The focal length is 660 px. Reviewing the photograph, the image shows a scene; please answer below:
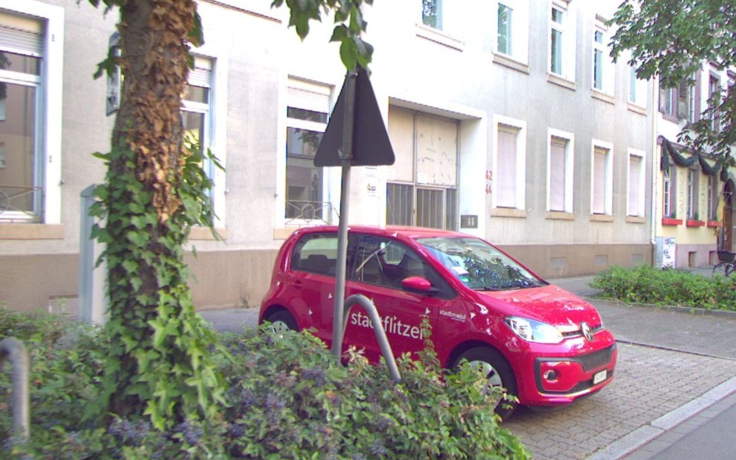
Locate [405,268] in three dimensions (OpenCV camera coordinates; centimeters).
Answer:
(39, 38, 673)

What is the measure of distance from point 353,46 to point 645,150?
20448 millimetres

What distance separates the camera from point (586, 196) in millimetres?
18278

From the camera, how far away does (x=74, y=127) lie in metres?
8.39

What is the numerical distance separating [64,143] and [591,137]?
14.4 m

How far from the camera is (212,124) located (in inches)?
394

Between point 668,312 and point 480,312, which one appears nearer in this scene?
point 480,312

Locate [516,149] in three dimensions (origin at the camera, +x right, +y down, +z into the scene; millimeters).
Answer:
(3629, -1883, 15950)

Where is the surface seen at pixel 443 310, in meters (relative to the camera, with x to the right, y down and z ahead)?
(0.62, 0.64, 5.40)

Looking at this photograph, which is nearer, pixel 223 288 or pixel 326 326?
pixel 326 326

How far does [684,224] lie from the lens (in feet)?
78.4

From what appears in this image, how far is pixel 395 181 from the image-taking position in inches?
535

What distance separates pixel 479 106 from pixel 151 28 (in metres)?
12.3

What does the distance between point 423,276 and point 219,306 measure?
5.23 m

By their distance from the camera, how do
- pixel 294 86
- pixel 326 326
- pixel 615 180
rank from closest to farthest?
pixel 326 326, pixel 294 86, pixel 615 180

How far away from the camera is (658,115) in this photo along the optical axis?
2176 centimetres

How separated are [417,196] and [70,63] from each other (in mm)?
7603

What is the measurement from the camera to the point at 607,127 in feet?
62.9

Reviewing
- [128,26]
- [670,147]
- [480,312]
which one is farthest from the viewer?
[670,147]

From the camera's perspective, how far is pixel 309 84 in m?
11.3

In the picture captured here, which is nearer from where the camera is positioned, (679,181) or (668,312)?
(668,312)

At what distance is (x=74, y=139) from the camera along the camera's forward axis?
8.40 m

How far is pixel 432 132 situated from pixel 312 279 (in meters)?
8.60
